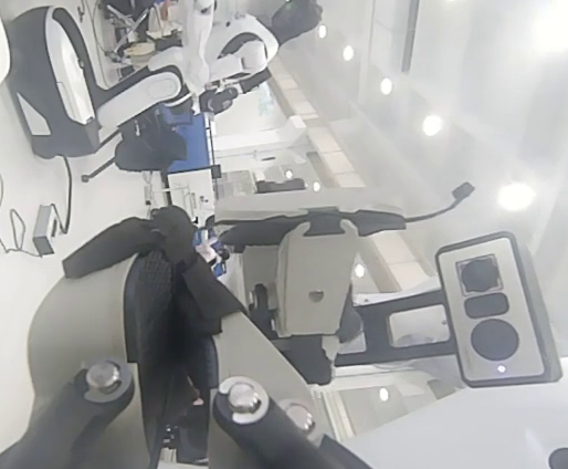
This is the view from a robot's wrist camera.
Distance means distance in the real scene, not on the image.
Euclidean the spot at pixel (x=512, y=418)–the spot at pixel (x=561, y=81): 4.46 meters
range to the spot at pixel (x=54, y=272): 2.50 meters
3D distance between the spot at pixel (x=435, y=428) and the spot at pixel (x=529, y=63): 4.68 meters
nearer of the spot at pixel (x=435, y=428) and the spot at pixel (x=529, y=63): the spot at pixel (x=435, y=428)
